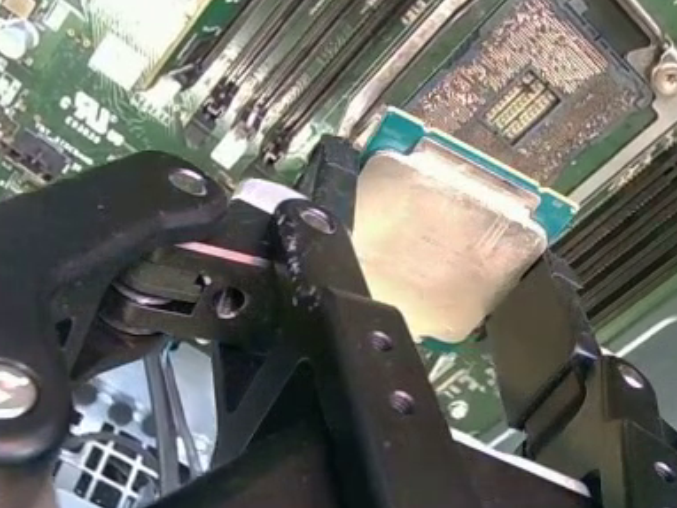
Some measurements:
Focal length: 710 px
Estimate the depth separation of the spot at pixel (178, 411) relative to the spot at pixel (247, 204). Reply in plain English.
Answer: The depth gap between the spot at pixel (247, 204) and the farther spot at pixel (178, 411) is 4in.
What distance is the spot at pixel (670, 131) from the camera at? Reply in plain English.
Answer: From the viewpoint of this photo, the spot at pixel (670, 131) is 8in away.
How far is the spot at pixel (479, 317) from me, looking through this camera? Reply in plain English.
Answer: The spot at pixel (479, 317) is at a depth of 6in.
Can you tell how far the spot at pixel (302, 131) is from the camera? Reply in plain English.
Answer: Looking through the camera, the spot at pixel (302, 131) is about 8in away.
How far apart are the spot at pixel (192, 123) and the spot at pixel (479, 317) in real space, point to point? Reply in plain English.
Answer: Between the spot at pixel (192, 123) and the spot at pixel (479, 317), the distance is 4in.
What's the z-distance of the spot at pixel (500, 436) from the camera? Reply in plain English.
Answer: From the viewpoint of this photo, the spot at pixel (500, 436) is 11in away.
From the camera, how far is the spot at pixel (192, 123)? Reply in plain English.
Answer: The distance from the camera to the spot at pixel (192, 123) is 8in.
